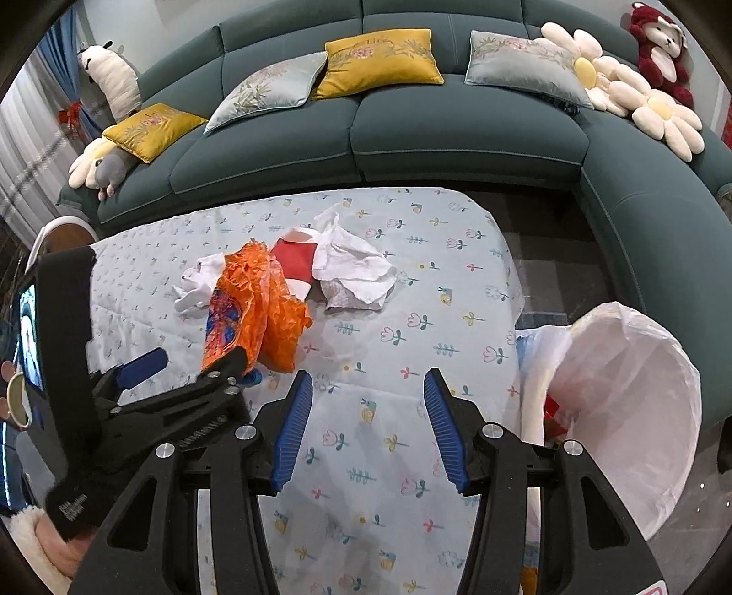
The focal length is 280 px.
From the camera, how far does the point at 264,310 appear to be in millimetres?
227

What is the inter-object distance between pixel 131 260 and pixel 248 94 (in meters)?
0.709

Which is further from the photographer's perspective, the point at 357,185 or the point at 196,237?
the point at 357,185

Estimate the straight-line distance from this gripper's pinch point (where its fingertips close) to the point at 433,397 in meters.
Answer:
0.032

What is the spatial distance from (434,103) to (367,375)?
749mm

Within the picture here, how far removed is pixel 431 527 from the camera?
17.3 centimetres

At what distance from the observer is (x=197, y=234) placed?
1.350ft

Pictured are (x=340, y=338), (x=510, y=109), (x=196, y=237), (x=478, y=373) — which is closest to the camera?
(x=478, y=373)

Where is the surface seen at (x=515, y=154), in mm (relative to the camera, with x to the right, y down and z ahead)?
(399, -414, 608)

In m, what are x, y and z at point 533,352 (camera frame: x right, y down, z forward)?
(0.154, 0.042, 0.231)

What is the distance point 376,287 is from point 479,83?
853mm

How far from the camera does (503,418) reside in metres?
0.209

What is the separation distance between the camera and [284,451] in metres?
0.079

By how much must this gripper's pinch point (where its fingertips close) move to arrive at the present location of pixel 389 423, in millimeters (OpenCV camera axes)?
(17, 61, 96)

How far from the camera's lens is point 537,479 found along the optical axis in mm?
64

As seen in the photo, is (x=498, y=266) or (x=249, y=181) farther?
(x=249, y=181)

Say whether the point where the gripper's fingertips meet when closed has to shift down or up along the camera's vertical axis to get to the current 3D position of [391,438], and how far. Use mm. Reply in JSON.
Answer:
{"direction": "down", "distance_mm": 72}

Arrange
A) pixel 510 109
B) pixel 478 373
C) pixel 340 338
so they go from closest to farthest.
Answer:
pixel 478 373, pixel 340 338, pixel 510 109

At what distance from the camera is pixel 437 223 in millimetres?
332

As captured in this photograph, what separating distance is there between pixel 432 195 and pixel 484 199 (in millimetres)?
727

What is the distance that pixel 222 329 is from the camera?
0.843 feet

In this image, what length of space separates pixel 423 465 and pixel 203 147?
1104 millimetres

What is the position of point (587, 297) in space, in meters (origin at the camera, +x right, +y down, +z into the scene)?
(0.689, -0.031, 0.696)

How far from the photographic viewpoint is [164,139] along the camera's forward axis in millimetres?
861

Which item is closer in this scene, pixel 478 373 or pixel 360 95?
pixel 478 373

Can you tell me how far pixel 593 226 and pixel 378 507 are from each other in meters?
0.860

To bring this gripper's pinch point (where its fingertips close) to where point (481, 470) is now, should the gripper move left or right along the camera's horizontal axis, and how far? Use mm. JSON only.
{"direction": "right", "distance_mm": 32}
